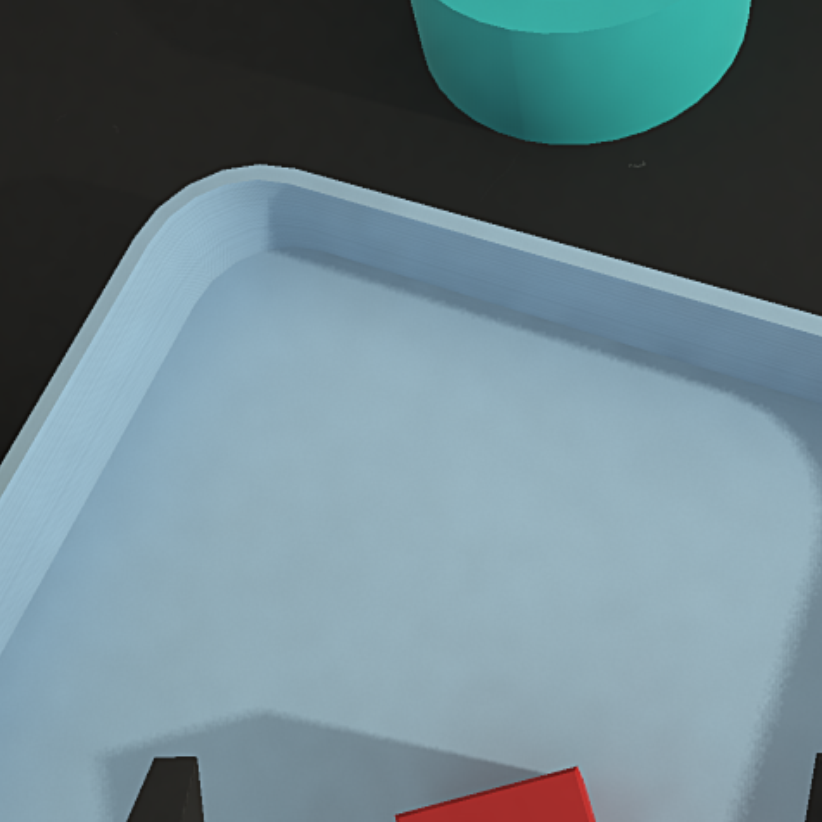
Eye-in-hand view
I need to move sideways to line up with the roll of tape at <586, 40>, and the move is 36 millimetres to the right.
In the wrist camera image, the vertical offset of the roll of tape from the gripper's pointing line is 57 millimetres up.
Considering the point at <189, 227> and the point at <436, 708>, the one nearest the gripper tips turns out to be the point at <436, 708>.
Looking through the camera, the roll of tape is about 286 millimetres away.
